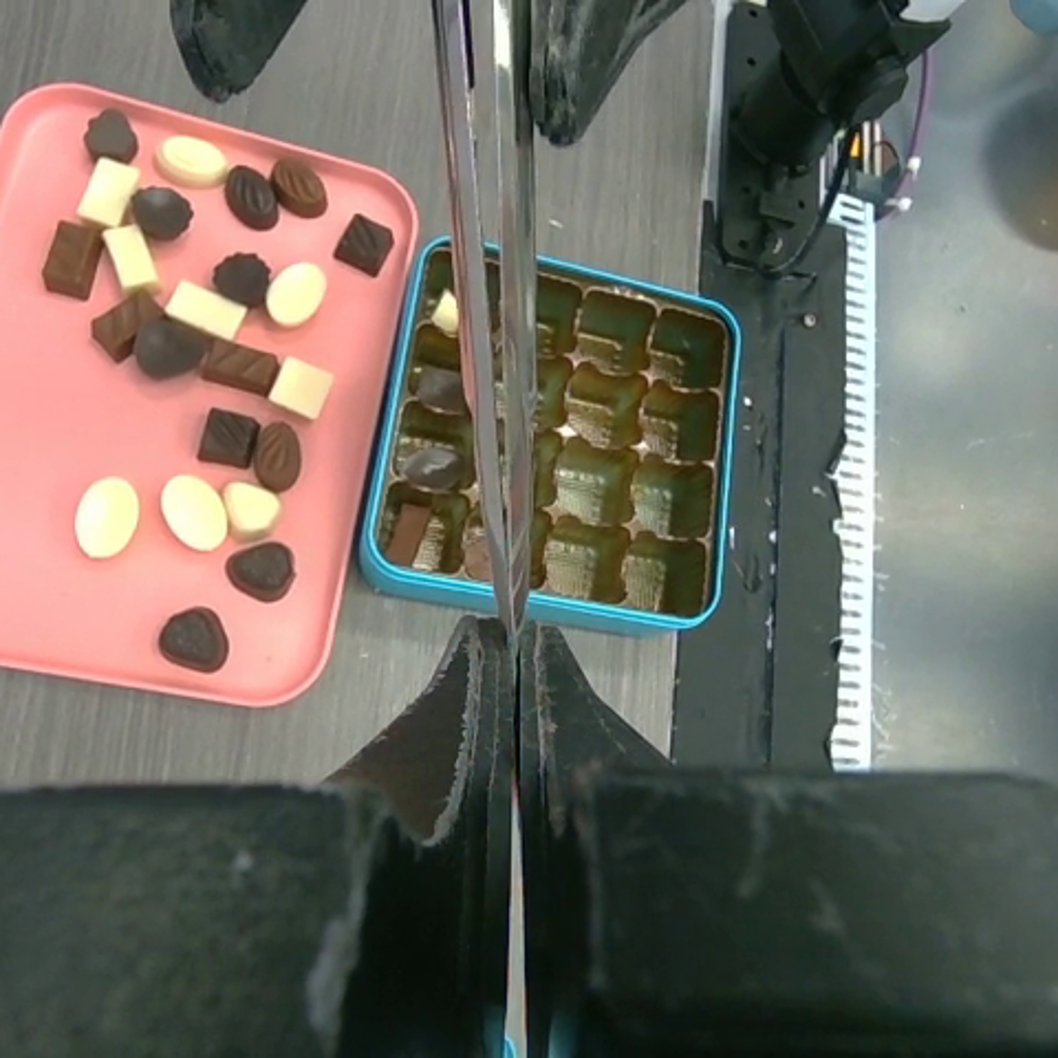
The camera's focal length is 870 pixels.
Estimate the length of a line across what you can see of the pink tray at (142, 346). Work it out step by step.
True span ≈ 30.6 cm
Opposite edges: (74, 675), (191, 116)
Span in pixels = √((191 - 74)² + (675 - 116)²) = 571 px
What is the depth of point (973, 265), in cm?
60.5
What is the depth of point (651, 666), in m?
0.49
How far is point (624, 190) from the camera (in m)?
0.55
